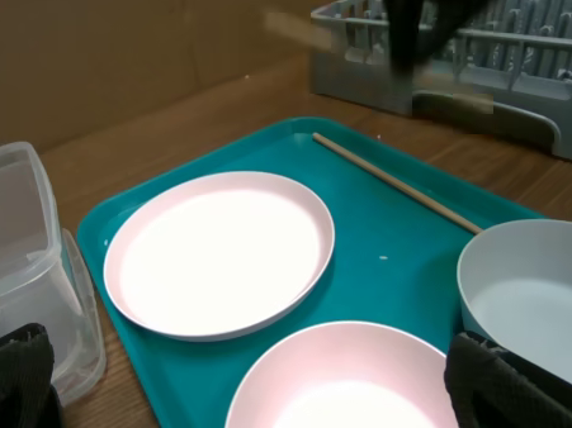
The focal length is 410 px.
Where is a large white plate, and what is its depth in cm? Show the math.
Pixel: (221, 251)
Opposite edges: (108, 294), (332, 219)
Size in pixels = √((332 − 108)² + (294 − 219)²) = 236 px
Actual size ≈ 18.4 cm
Distance from the camera = focal length × actual size / size in pixels = 410 × 18.4 / 236 = 32.0 cm
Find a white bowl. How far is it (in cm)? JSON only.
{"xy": [561, 302], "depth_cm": 26.1}
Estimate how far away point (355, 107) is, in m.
0.54
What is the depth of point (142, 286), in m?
0.33
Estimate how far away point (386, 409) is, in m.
0.22
